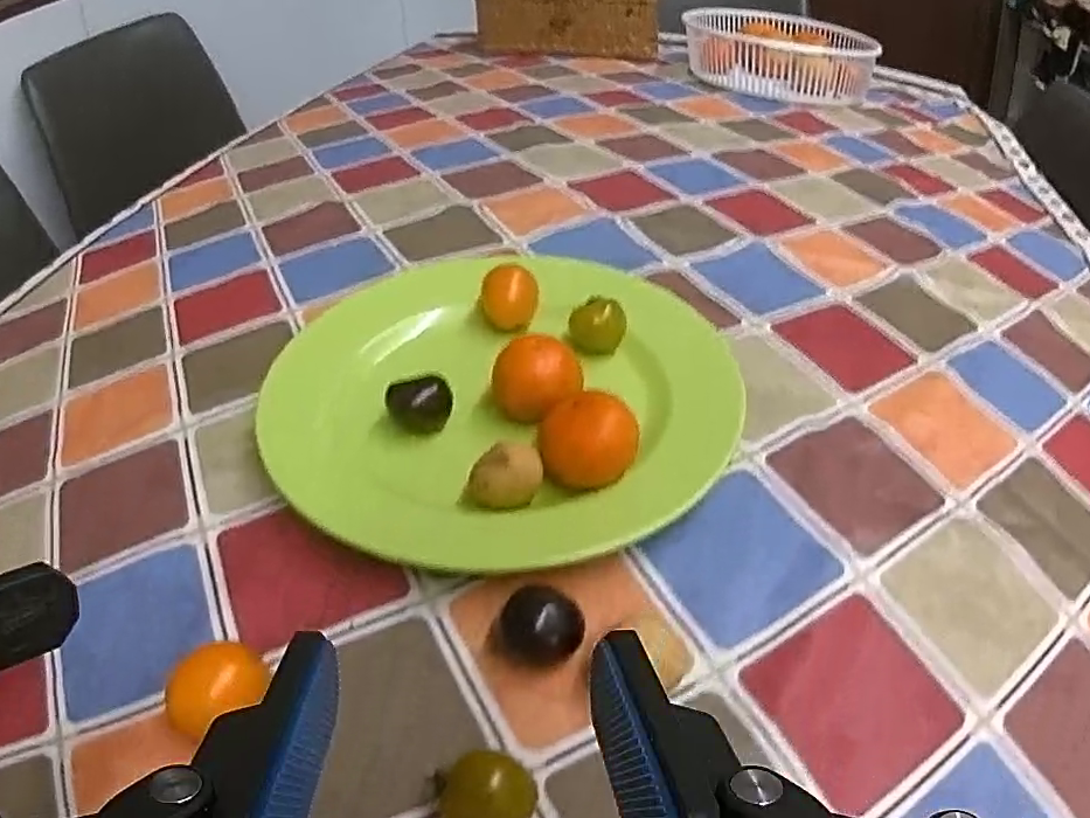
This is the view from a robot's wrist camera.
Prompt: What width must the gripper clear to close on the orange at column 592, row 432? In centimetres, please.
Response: 3.9 cm.

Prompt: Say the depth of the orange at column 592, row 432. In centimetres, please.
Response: 27.0 cm.

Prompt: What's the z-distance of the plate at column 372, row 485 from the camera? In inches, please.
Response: 11.4 in.

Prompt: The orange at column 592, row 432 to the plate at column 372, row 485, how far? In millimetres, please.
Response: 90 mm.

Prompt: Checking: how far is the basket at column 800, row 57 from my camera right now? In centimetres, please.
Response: 68.6 cm.

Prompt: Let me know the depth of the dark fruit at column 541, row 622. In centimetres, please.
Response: 22.7 cm.

